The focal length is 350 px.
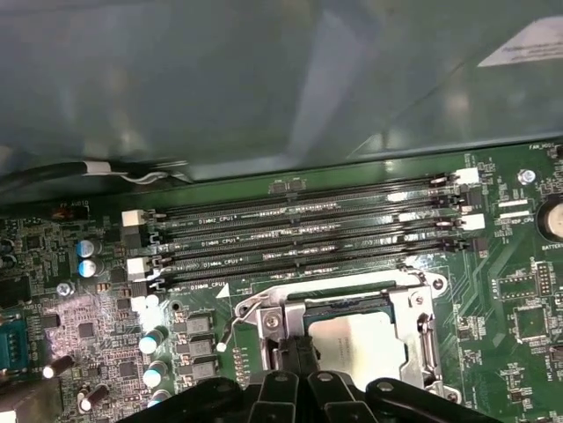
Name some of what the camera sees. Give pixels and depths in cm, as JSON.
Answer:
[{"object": "motherboard socket", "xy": [421, 338], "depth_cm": 16.2}]

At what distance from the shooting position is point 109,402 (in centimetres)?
16.3

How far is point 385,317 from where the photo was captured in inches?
6.33

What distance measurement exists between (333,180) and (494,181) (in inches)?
3.19

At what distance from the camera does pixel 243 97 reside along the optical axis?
7.6 cm

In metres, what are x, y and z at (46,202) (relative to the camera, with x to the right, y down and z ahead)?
(-0.110, -0.006, 0.162)

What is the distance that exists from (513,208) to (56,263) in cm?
22.3

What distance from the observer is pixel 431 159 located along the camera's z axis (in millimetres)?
169

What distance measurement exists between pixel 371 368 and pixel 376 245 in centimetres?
5.7

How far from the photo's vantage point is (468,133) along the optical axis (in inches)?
5.42

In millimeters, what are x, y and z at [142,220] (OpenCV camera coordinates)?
(-59, 2, 149)

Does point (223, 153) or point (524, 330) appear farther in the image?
point (524, 330)

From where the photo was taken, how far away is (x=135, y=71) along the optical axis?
0.06m

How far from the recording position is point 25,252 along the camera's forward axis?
16.2cm

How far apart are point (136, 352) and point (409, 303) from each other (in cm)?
13.0

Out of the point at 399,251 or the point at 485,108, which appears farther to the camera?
the point at 399,251

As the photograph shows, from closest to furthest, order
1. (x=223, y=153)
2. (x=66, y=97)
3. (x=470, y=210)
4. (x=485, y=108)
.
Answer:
(x=66, y=97)
(x=485, y=108)
(x=223, y=153)
(x=470, y=210)

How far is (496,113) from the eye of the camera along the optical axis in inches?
4.32
